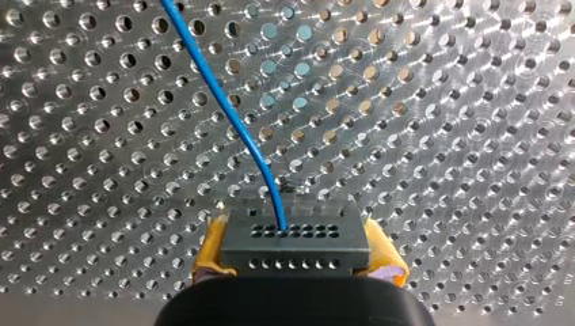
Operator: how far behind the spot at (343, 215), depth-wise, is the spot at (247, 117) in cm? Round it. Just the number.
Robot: 13
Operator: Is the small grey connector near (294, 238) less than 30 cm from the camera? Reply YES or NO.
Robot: YES
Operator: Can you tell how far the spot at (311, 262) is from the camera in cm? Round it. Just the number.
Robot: 11
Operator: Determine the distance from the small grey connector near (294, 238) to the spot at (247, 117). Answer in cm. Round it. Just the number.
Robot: 15
